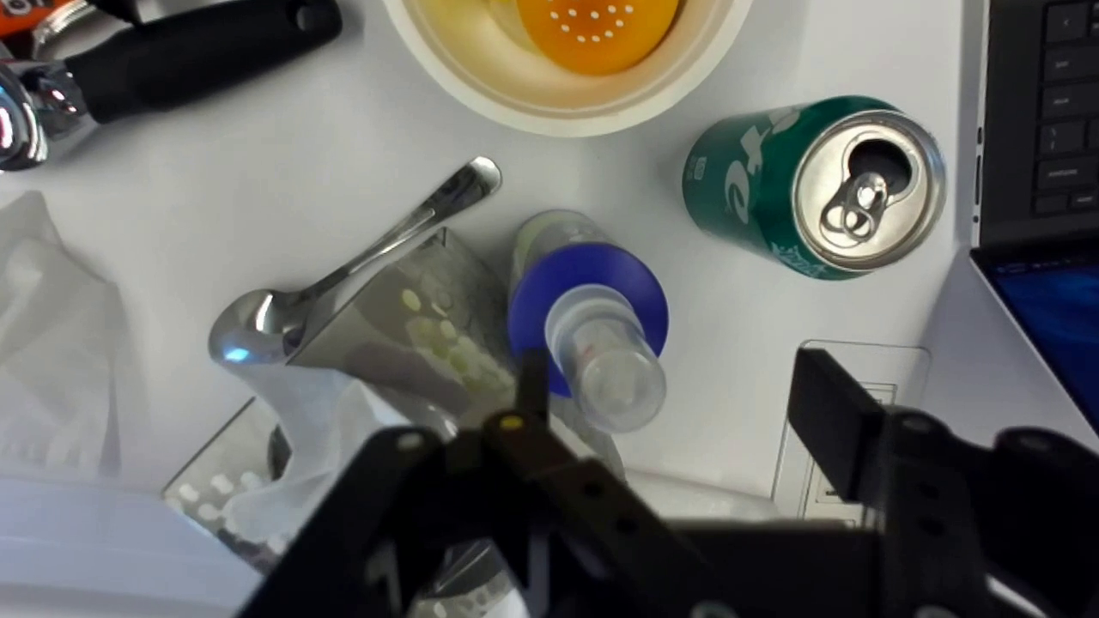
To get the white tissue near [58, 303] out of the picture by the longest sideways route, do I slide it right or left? right
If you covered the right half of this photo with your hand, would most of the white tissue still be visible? yes
